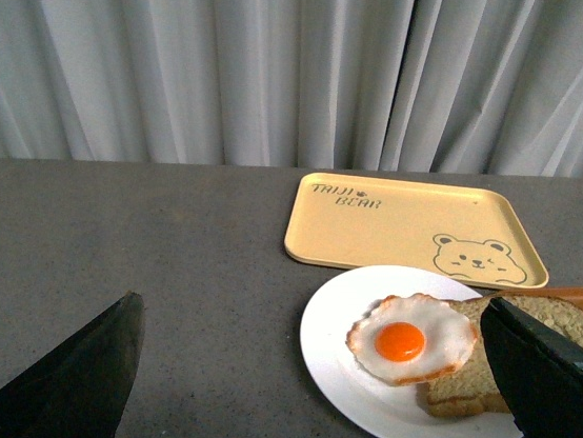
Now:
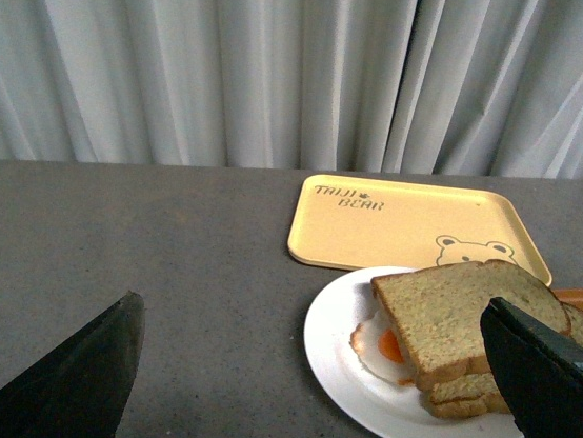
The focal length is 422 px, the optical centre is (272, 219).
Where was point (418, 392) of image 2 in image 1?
[414, 391]
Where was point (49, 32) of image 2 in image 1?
[45, 29]
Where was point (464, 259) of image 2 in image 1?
[461, 258]
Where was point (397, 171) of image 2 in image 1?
[394, 168]
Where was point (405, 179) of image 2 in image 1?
[403, 177]
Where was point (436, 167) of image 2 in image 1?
[433, 165]
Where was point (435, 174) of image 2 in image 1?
[432, 172]
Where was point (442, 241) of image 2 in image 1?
[439, 240]
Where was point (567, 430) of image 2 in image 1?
on the gripper
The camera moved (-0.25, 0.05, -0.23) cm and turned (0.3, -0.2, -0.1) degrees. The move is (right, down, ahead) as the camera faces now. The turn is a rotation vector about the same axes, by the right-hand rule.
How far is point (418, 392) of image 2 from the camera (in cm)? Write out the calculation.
Match in image 1: (414, 391)
Lens distortion: small
Corrected for the turn = (414, 391) rotated by (-0.3, 0.2, 0.1) degrees = (416, 394)
Disparity in x = 416 - 418 = -2 px, too small to triangulate
Estimated depth: about 35.4 cm
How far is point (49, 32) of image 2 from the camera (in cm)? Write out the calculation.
Match in image 1: (45, 29)
Lens distortion: small
Corrected for the turn = (45, 29) rotated by (-0.3, 0.2, 0.1) degrees = (48, 32)
Disparity in x = 48 - 49 = -1 px, too small to triangulate
Estimated depth: about 60.0 cm
